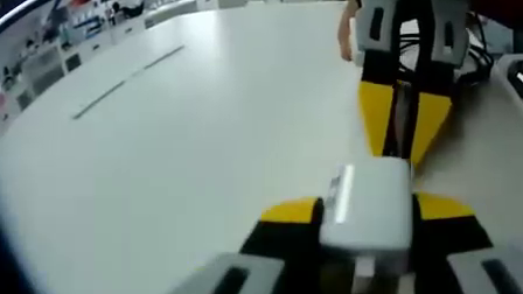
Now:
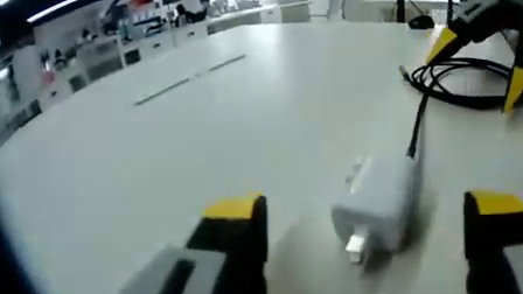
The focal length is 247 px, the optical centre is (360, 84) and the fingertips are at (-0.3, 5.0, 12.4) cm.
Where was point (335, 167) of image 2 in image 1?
[295, 168]
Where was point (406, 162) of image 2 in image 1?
[396, 165]
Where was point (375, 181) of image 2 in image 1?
[364, 199]
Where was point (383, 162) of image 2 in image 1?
[367, 173]
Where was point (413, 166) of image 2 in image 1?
[405, 167]
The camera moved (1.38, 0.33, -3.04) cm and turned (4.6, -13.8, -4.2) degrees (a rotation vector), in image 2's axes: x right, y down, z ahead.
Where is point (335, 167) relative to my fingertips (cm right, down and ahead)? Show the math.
Same point in image 1: (295, 168)
Lens distortion: too large to triangulate
Depth ≈ 18.2 cm
Right of the camera ≈ -1.9 cm
Down from the camera ≈ 6.4 cm
From the fingertips = (right, down, depth) - fingertips = (-1.9, 6.4, 18.2) - (-0.3, 5.0, 12.4) = (-1.6, 1.4, 5.8) cm
Between the fingers? no
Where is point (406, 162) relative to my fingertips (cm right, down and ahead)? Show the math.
Same point in image 1: (396, 165)
Lens distortion: small
With the camera's turn undone = (396, 165) rotated by (-4.6, 13.8, 4.2) degrees = (455, 199)
Shift in x = 455 - 406 = 49 px
Pixels from centre = 455 - 360 = 95 px
Depth = (focal length · move right - pixels from centre · move ahead) / shift = (247 · 1.38 - 95 · (-3.04)) / 49 = (340.86 - (-288.8)) / 49 = 629.66 / 49 = 12.9 cm
Right of the camera ≈ 2.5 cm
Down from the camera ≈ 4.3 cm
From the fingertips = (right, down, depth) - fingertips = (2.5, 4.3, 12.9) - (-0.3, 5.0, 12.4) = (2.8, -0.7, 0.5) cm
Between the fingers? maybe
